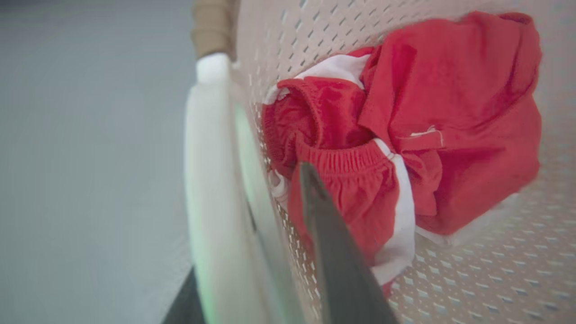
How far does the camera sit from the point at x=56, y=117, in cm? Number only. 20
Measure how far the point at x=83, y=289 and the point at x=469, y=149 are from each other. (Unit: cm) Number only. 37
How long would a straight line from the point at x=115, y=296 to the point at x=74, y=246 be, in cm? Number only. 6
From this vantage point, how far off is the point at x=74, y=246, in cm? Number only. 20
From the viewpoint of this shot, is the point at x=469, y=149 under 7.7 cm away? no
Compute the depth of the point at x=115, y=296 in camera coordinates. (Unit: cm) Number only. 20
